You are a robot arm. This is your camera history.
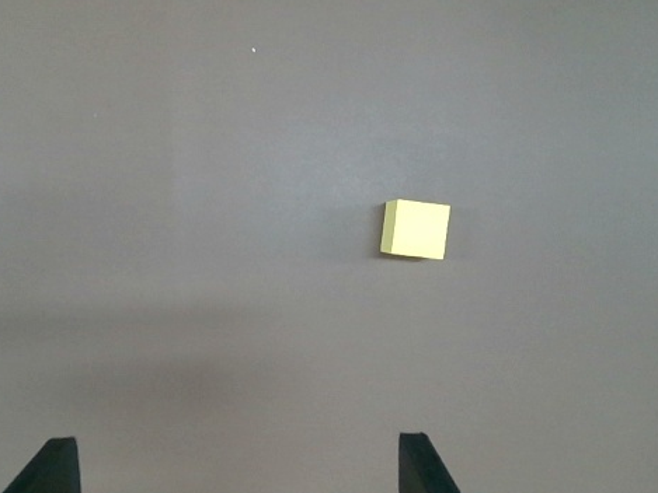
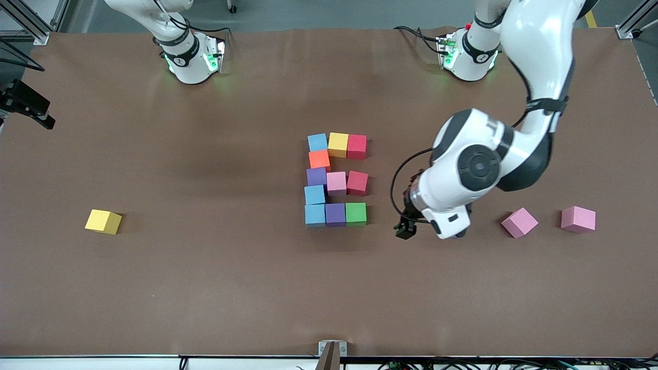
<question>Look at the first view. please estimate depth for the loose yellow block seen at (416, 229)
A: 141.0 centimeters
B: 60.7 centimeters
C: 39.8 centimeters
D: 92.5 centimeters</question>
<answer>B</answer>
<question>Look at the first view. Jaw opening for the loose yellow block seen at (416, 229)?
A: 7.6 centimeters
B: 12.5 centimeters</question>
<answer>A</answer>
